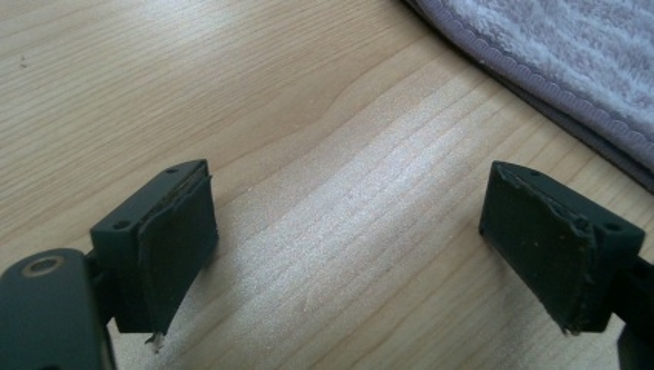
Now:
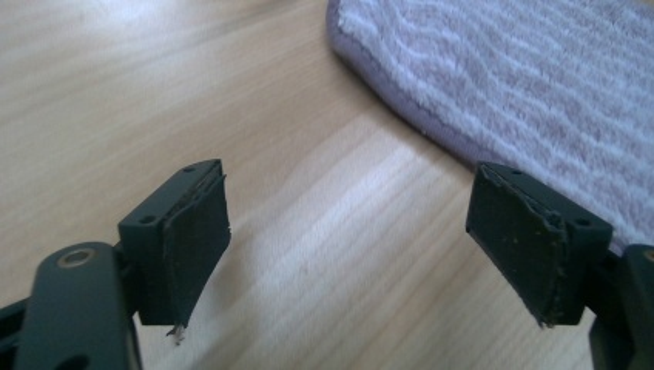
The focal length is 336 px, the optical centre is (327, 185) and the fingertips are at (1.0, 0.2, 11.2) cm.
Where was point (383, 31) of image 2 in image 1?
out of view
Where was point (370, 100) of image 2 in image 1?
[424, 29]
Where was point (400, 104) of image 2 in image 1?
[456, 31]
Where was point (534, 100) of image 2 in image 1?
[613, 29]
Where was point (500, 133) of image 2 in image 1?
[570, 63]
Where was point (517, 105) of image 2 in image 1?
[592, 34]
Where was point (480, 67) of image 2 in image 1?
out of view
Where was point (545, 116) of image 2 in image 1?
[626, 45]
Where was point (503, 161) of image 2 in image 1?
[573, 93]
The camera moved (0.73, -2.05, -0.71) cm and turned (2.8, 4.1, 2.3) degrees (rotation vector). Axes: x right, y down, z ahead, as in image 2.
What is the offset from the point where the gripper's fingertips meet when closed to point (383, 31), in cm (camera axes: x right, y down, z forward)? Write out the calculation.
In image 1: out of view, so can't triangulate
Depth by eye ≈ 15.3 cm
Right of the camera = (x − centre x) × depth / focal length = (383 − 327) × 15.3 / 336 = 2.6 cm
Down from the camera = (y − centre y) × depth / focal length = (31 − 185) × 15.3 / 336 = -7.0 cm
From the fingertips = (right, down, depth) − fingertips = (2.6, -7.0, 15.3) − (1.0, 0.2, 11.2) = (1.6, -7.2, 4.1) cm
Between the fingers? no
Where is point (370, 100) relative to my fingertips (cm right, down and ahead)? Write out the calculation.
In image 1: (424, 29)
Lens distortion: small
Without the rotation = (424, 29) rotated by (-2.8, -4.1, -2.3) degrees = (391, 48)
Shift in y = 48 − 100 = -52 px
Pixels from centre = 48 − 185 = -137 px
Depth = (focal length × move down − pixels from centre × move ahead) / shift = (336 × (-2.05) − (-137) × (-0.71)) / (-52) = (-688.8 − 97.27) / (-52) = -786.07 / (-52) = 15.1 cm
Right of the camera = (x − centre x) × depth / focal length = (370 − 327) × 15.1 / 336 = 1.9 cm
Down from the camera = (y − centre y) × depth / focal length = (100 − 185) × 15.1 / 336 = -3.8 cm
From the fingertips = (right, down, depth) − fingertips = (1.9, -3.8, 15.1) − (1.0, 0.2, 11.2) = (0.9, -4.0, 3.9) cm
Between the fingers? no
